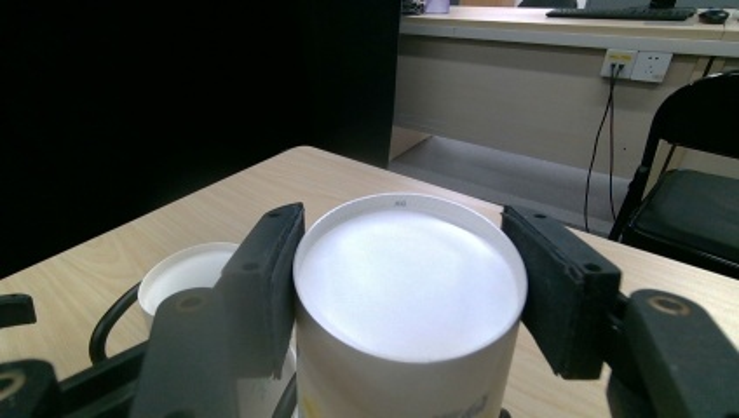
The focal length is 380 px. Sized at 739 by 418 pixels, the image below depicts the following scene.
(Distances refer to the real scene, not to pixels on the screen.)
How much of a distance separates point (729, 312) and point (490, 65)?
126.5cm

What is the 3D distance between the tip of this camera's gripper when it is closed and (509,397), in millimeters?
222

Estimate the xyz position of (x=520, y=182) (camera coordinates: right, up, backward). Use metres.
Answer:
(0.630, 0.110, -1.573)

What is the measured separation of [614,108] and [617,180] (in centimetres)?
26.0

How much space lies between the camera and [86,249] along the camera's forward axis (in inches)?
17.32

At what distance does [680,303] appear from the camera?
64mm

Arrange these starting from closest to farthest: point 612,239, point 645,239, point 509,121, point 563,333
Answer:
point 563,333 → point 645,239 → point 612,239 → point 509,121

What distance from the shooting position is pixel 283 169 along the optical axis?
597 mm

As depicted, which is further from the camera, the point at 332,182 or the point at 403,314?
the point at 332,182

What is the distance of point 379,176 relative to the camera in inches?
22.07

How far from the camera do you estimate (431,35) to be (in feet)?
4.936

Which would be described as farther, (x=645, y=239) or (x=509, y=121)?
(x=509, y=121)

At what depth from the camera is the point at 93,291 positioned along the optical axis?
379 mm

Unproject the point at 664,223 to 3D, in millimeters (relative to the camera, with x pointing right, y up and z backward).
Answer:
(640, -33, -812)

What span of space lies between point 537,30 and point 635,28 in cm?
27.6

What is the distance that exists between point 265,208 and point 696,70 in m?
1.290

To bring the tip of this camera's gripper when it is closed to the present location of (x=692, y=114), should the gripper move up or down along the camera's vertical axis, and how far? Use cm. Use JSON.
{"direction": "up", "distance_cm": 17.9}

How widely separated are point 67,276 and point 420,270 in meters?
0.463

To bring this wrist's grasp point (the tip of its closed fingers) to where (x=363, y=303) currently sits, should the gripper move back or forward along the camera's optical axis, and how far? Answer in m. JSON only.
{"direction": "back", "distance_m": 0.033}

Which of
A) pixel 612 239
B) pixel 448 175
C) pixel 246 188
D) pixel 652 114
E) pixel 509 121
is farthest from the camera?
pixel 448 175

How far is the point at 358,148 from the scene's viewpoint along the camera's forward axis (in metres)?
1.367

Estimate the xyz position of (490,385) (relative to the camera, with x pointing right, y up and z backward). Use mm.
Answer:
(25, -36, -77)

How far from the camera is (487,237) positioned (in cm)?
9.4

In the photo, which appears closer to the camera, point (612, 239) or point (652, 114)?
point (612, 239)

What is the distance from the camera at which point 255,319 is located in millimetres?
71

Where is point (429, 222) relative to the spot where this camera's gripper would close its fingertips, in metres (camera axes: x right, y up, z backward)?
(0.008, 0.003, 0.010)
